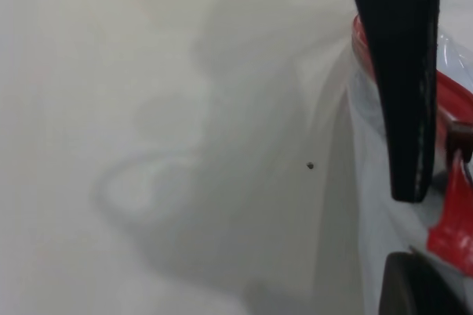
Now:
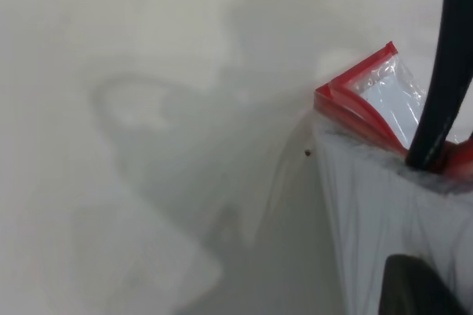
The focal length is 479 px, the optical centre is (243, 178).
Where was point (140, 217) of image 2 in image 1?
[163, 283]
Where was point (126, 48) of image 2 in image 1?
[108, 123]
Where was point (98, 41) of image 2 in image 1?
[81, 127]
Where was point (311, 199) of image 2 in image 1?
[328, 209]
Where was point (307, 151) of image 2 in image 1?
[309, 164]
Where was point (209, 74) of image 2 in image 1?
[193, 119]
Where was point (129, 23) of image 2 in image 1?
[105, 98]
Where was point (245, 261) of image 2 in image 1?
[276, 295]
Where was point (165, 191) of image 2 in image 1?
[180, 250]
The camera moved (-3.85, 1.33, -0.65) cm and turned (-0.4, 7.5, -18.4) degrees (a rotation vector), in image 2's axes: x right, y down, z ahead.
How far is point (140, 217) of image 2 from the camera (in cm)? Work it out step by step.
Same point in image 1: (163, 283)
Lens distortion: small
With the camera's turn undone = (163, 283) rotated by (0.4, -7.5, 18.4) degrees = (68, 241)
Disparity in x = 68 - 140 = -72 px
Pixels from centre = 68 - 243 = -175 px
Depth = (focal length * move right - pixels from centre * move ahead) / disparity = (479 * (-3.85) - (-175) * (-0.65)) / (-72) = (-1844.15 - 113.75) / (-72) = -1957.9 / (-72) = 27.2 cm
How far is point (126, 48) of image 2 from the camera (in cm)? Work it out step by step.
Same point in image 1: (108, 123)
Lens distortion: small
With the camera's turn undone = (108, 123) rotated by (0.4, -7.5, 18.4) degrees = (65, 65)
Disparity in x = 65 - 126 = -61 px
Pixels from centre = 65 - 243 = -178 px
Depth = (focal length * move right - pixels from centre * move ahead) / disparity = (479 * (-3.85) - (-178) * (-0.65)) / (-61) = (-1844.15 - 115.7) / (-61) = -1959.85 / (-61) = 32.1 cm
